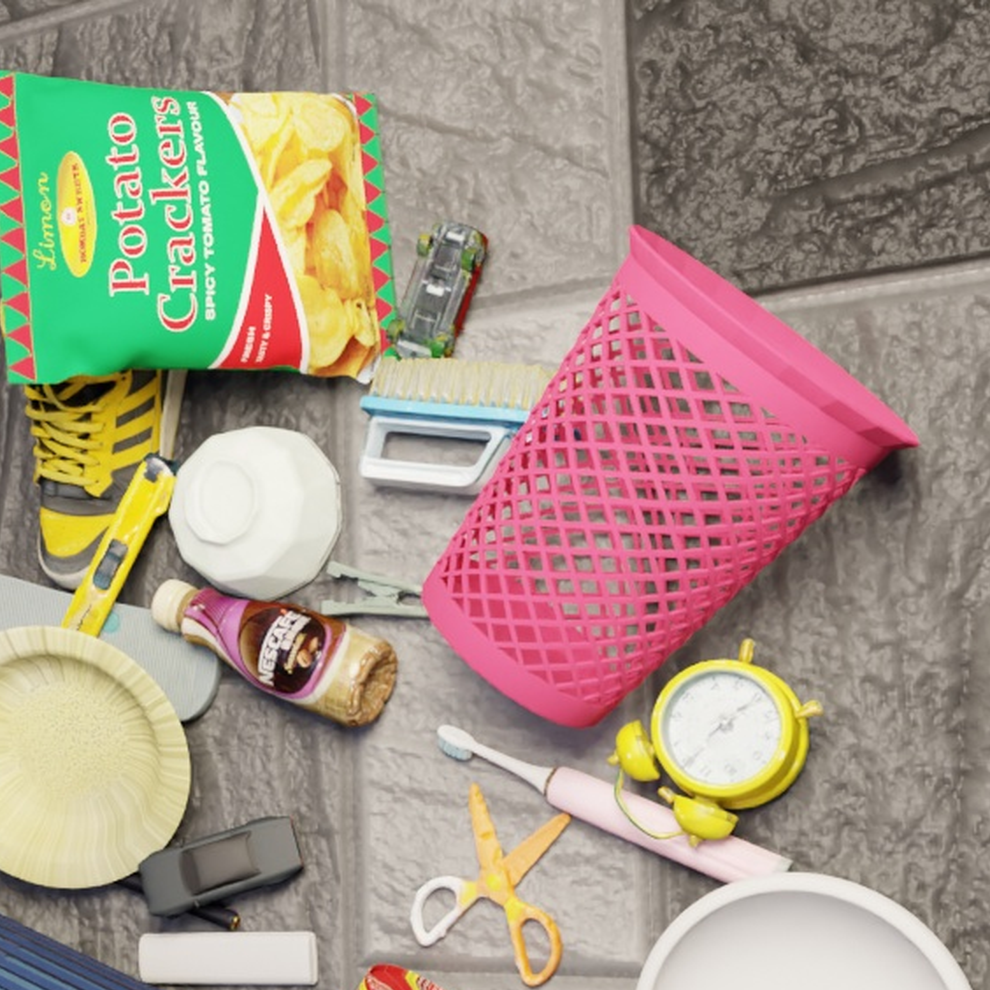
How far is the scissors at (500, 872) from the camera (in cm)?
97.3
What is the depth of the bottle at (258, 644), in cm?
102.8
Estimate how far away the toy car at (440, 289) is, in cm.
100.1
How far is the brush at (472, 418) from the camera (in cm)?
97.3
